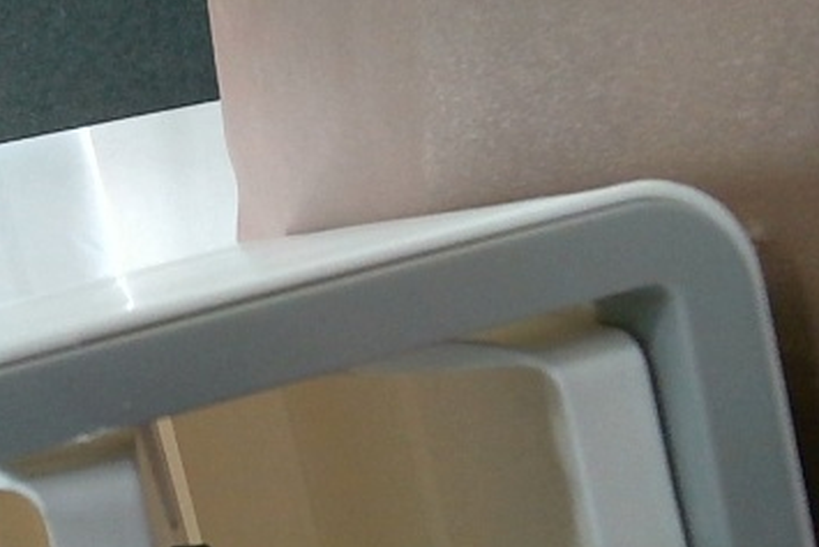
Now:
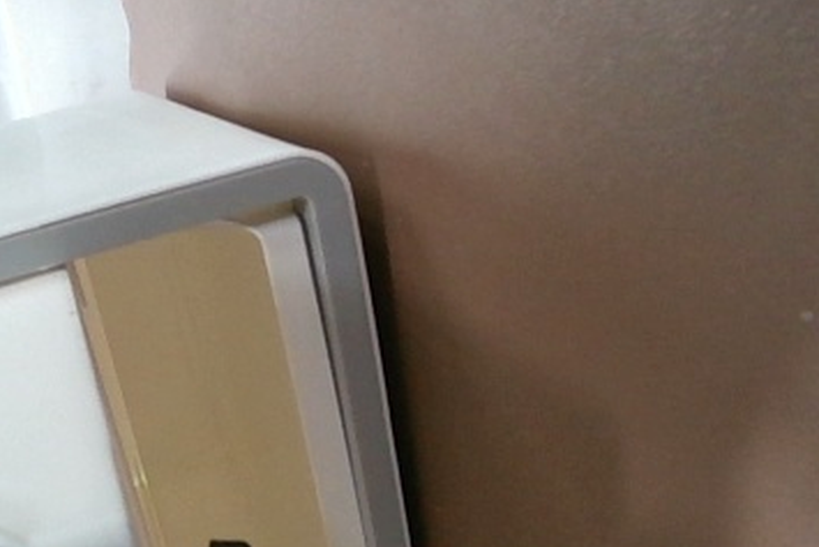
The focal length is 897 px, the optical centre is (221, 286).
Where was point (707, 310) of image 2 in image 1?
out of view
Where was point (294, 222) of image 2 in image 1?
[624, 346]
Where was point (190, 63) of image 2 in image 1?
[324, 188]
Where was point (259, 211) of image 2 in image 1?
[560, 319]
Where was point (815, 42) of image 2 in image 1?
out of view
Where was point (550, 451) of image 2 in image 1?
out of view
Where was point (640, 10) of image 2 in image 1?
out of view
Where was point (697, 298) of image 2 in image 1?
out of view
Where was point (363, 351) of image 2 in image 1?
out of view
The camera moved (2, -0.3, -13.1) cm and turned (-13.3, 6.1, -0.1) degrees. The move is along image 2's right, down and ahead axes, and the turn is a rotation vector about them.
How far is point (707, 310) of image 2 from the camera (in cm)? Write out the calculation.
Match in image 1: out of view, so can't triangulate
Depth by eye ≈ 12.8 cm
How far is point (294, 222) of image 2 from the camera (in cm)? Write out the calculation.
Match in image 1: (624, 346)
Lens distortion: small
With the camera's turn undone = (624, 346) rotated by (13.3, -6.1, 0.1) degrees = (518, 139)
Disparity in x = 518 - 294 = 224 px
Pixels from centre = 518 - 221 = 297 px
Depth = (focal length · move right - pixels from centre · move ahead) / disparity = (897 · 2 - 297 · (-13.1)) / 224 = (1794 - (-3890.7)) / 224 = 5684.7 / 224 = 25.4 cm
